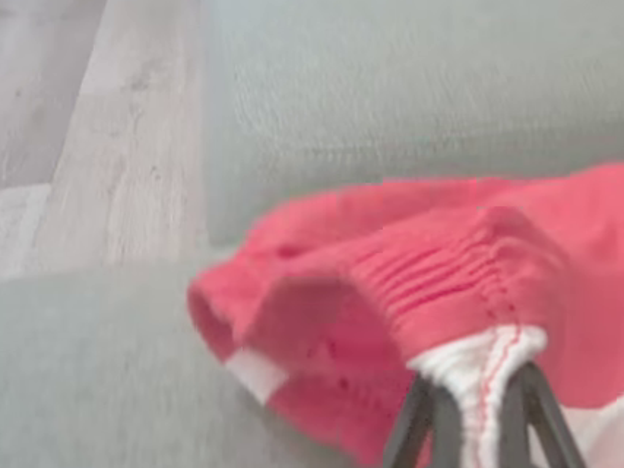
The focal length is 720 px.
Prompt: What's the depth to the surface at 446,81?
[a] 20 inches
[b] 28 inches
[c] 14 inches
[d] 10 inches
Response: [a]

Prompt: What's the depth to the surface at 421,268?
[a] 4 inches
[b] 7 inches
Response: [a]

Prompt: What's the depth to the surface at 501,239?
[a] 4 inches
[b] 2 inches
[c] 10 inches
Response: [a]

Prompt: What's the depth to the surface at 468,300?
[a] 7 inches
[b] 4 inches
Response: [b]

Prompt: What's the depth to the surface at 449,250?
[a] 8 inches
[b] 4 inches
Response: [b]

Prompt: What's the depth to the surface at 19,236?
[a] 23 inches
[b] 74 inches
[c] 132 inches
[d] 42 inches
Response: [d]

